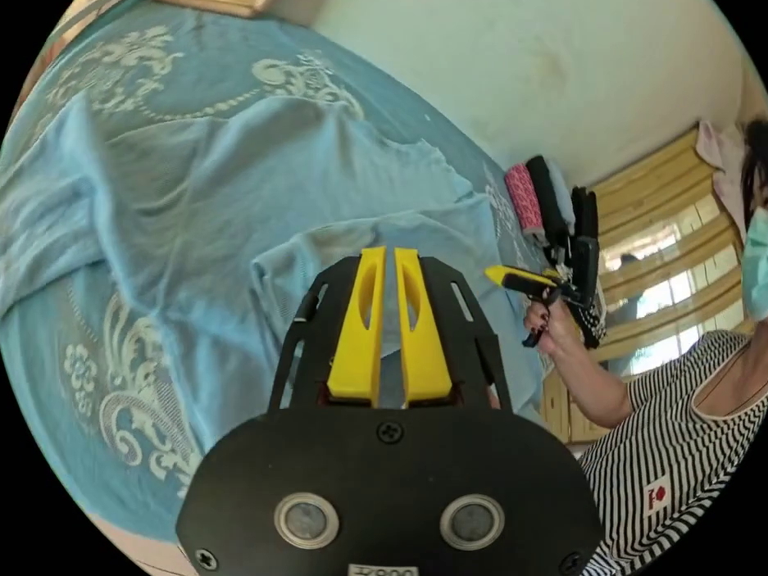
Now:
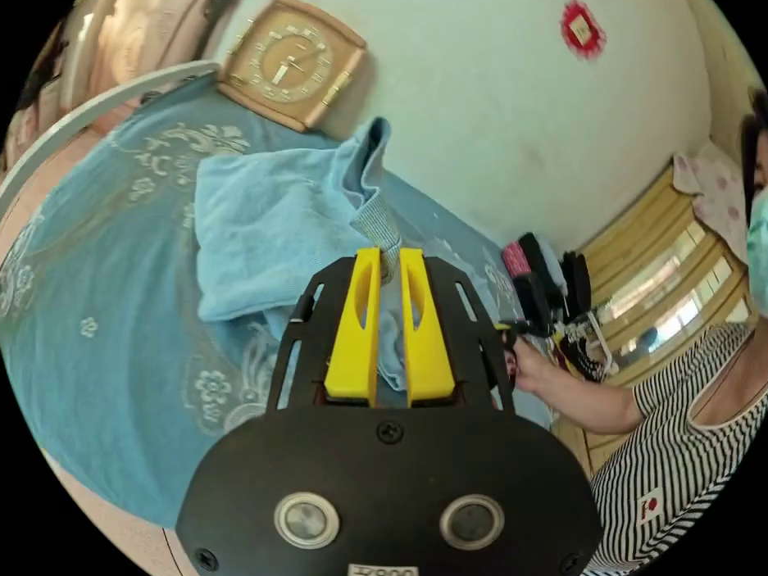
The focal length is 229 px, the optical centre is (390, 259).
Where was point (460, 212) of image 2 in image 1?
[458, 121]
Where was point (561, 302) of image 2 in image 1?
[565, 242]
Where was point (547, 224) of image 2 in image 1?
[560, 149]
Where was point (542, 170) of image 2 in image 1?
[561, 87]
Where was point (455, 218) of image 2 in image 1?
[452, 126]
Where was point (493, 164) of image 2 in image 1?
[504, 66]
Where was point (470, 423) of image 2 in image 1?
on the gripper
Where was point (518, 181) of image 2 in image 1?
[532, 93]
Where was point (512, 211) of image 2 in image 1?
[521, 129]
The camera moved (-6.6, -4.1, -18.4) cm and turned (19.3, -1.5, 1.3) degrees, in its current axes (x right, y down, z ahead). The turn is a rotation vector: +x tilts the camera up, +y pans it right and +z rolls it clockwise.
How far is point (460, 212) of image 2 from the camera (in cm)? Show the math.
Same point in image 1: (458, 121)
Lens distortion: too large to triangulate
Estimated depth ≈ 128.3 cm
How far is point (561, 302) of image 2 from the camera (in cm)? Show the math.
Same point in image 1: (565, 242)
Lens distortion: too large to triangulate
Estimated depth ≈ 122.5 cm
